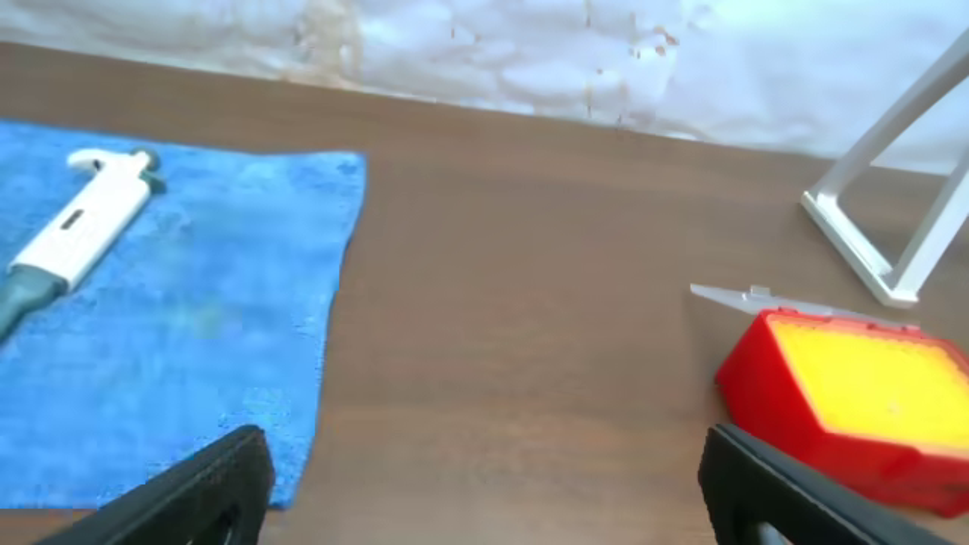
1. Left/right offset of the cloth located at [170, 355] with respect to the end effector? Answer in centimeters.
left by 17.5
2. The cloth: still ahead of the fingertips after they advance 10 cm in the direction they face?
Yes.
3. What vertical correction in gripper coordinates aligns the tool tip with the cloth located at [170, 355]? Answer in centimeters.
down by 8.4
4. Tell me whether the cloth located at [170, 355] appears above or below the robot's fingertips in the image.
Above.
